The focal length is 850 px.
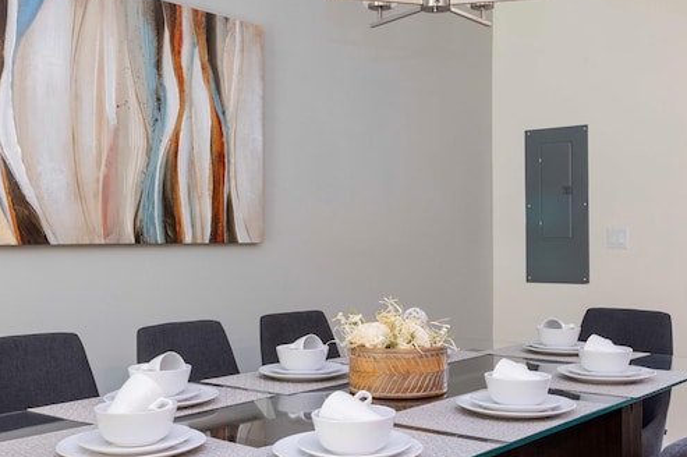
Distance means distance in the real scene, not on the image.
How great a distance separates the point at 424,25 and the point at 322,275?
1.48m

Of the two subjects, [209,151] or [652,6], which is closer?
[209,151]

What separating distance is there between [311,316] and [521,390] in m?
1.44

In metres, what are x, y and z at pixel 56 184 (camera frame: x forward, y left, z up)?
(2.90, 0.97, 0.15)

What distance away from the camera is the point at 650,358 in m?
2.80

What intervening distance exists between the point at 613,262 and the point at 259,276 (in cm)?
192

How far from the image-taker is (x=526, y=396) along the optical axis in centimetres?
191

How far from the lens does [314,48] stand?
391cm

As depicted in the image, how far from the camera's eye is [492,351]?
2.98 metres

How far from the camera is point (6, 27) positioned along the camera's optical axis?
2786mm

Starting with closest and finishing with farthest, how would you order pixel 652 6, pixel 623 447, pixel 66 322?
pixel 623 447 → pixel 66 322 → pixel 652 6

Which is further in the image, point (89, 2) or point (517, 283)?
point (517, 283)

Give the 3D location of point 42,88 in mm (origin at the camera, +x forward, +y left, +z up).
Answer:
(2874, 1005, 467)

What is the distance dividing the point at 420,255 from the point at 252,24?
1538 mm

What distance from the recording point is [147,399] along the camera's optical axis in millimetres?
1622

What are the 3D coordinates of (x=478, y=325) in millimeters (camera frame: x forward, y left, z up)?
(4810, -764, -548)

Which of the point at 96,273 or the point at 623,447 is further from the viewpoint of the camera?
the point at 96,273

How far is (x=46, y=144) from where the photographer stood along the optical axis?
113 inches

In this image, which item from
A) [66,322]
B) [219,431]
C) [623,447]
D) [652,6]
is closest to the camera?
[219,431]

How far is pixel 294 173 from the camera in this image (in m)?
3.82

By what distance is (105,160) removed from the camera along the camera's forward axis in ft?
10.0

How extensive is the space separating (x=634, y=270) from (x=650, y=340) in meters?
1.26

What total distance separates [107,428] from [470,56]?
364 cm
